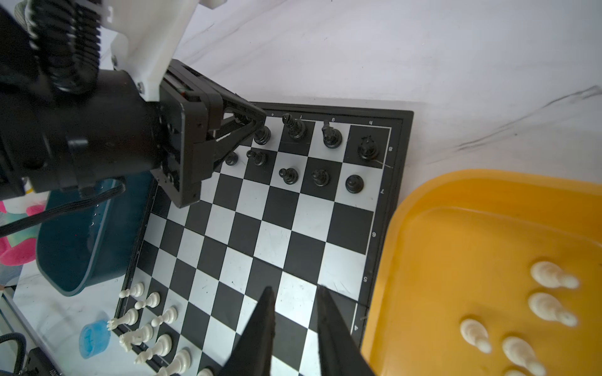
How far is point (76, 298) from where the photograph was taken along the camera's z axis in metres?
0.369

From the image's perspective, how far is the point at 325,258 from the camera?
7.53 inches

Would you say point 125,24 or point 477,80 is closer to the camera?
point 125,24

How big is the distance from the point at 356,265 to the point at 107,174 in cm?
18.4

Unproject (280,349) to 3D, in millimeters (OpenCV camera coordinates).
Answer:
(-11, 149, 194)

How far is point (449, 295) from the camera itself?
16.5 centimetres

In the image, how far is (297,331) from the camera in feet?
0.625

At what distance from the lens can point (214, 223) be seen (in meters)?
0.247

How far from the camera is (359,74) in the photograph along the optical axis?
0.746ft

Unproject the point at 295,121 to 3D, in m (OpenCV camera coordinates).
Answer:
(0.003, -0.052, 0.205)

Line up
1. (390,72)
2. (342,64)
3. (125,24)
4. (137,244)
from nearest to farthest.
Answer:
(125,24) → (390,72) → (342,64) → (137,244)

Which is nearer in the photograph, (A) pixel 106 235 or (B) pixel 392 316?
(B) pixel 392 316

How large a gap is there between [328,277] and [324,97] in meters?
0.176

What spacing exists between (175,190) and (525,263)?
0.809 ft

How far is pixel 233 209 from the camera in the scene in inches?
9.41

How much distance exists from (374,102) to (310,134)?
0.073 meters

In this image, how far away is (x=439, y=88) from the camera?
19.5 cm

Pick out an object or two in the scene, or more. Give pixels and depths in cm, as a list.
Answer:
- teal bin (81, 244): 35.8 cm
